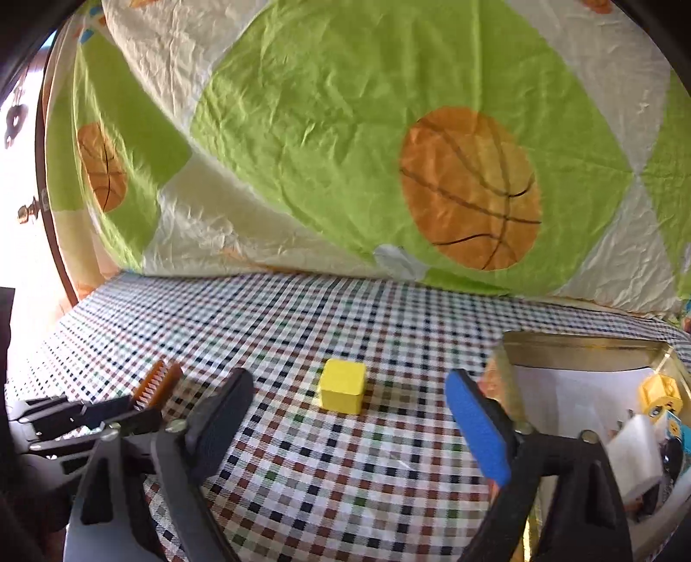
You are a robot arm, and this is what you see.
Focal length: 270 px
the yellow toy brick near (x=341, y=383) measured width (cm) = 3.0
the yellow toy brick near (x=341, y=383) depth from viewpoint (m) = 0.169
